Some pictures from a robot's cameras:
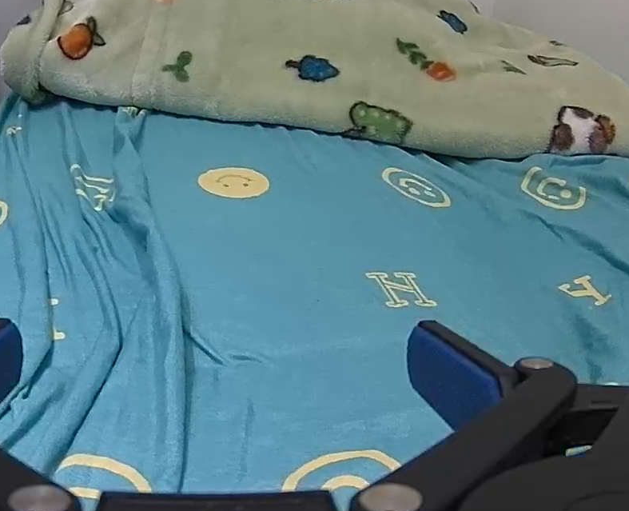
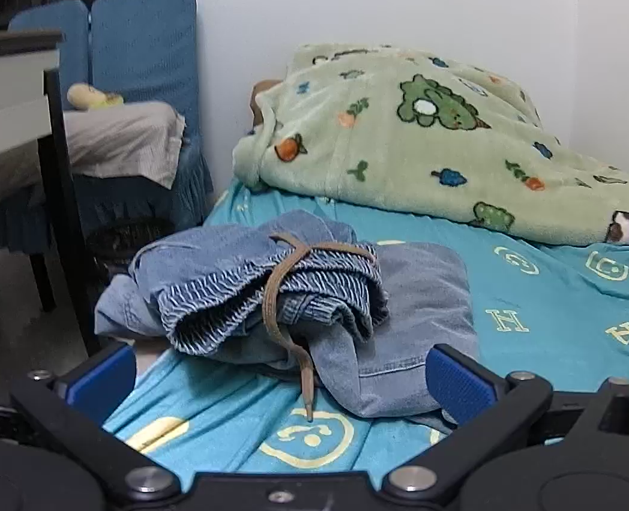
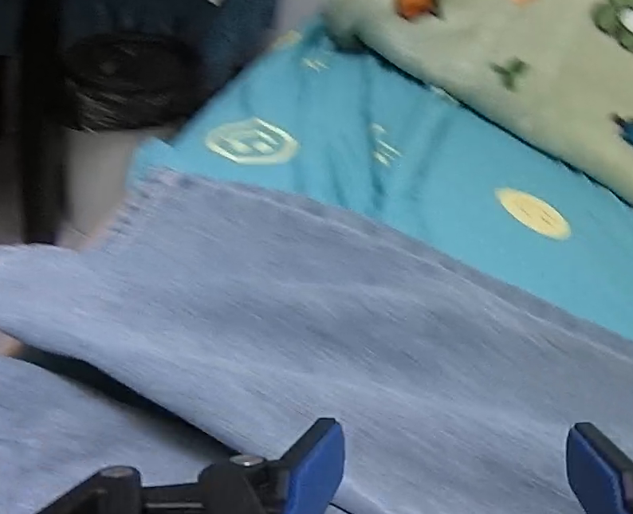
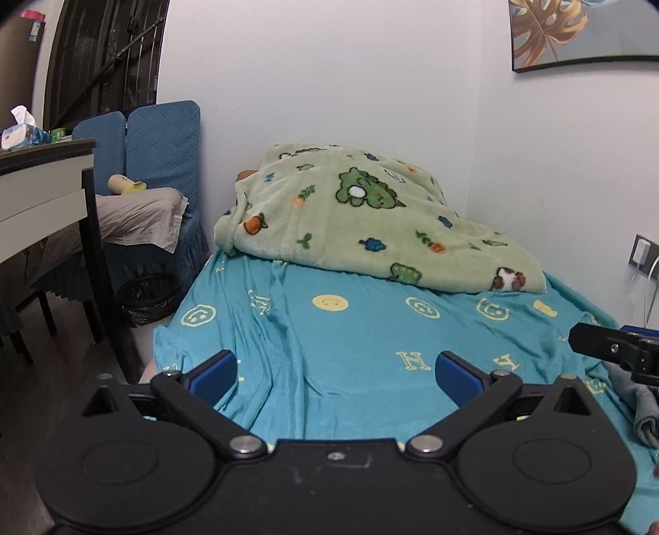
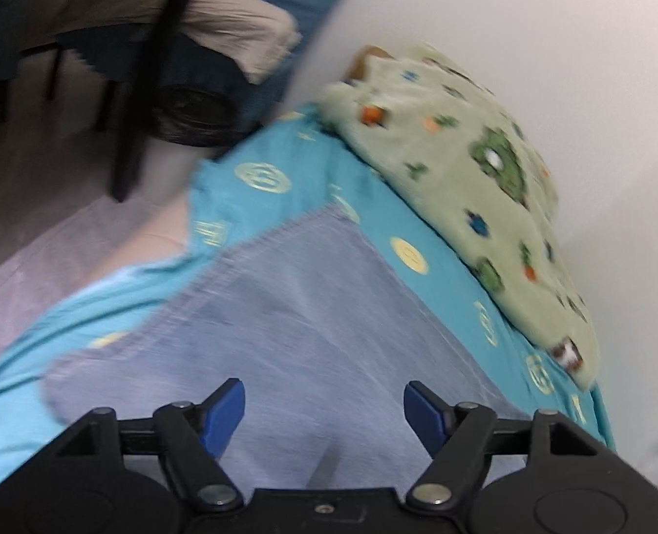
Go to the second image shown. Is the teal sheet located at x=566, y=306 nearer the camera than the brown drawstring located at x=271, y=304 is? no
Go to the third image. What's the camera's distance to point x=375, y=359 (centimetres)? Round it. The depth at point x=375, y=359 is 30 cm.
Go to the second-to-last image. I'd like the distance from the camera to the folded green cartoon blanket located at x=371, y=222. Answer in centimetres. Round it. The depth of the folded green cartoon blanket located at x=371, y=222 is 76 cm.
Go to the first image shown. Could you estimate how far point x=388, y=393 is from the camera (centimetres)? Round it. Point x=388, y=393 is at a depth of 37 cm.
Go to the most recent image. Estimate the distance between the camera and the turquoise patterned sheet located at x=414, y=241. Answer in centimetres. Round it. In camera coordinates, the turquoise patterned sheet located at x=414, y=241 has a depth of 61 cm.
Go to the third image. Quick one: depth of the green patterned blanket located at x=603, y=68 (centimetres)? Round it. From where the picture was taken, the green patterned blanket located at x=603, y=68 is about 62 cm away.
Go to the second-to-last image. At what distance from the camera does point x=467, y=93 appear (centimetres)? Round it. In camera coordinates, point x=467, y=93 has a depth of 117 cm.
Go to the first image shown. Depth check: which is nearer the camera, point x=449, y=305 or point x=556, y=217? Looking at point x=449, y=305 and point x=556, y=217, the camera sits closer to point x=449, y=305.
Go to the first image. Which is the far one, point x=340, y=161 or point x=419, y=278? Comparing point x=340, y=161 with point x=419, y=278, the object at greater depth is point x=340, y=161.
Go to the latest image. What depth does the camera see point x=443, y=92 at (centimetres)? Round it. From the lens, point x=443, y=92 is about 77 cm away.
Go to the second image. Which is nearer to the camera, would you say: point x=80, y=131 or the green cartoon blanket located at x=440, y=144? Of the two, point x=80, y=131 and the green cartoon blanket located at x=440, y=144, the one nearest the camera is the green cartoon blanket located at x=440, y=144.
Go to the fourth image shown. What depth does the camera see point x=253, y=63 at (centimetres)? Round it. The z-distance from the camera to point x=253, y=63 is 103 cm.
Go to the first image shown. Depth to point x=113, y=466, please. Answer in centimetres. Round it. In camera coordinates, point x=113, y=466 has a depth of 29 cm.
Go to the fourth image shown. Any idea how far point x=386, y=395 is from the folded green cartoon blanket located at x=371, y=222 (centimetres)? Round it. The Euclidean distance from point x=386, y=395 to the folded green cartoon blanket located at x=371, y=222 measures 48 cm.
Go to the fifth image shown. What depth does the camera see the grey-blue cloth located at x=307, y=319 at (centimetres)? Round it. The estimated depth of the grey-blue cloth located at x=307, y=319 from the camera is 32 cm.
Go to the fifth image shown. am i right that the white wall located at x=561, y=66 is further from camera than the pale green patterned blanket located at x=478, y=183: yes
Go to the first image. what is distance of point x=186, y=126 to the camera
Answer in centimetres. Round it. Along the camera's viewing axis, point x=186, y=126 is 68 cm out.
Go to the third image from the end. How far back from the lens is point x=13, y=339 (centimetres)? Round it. Point x=13, y=339 has a depth from the camera of 23 cm.
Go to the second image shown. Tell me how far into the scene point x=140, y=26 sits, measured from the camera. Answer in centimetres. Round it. The camera sees point x=140, y=26 at a depth of 116 cm.
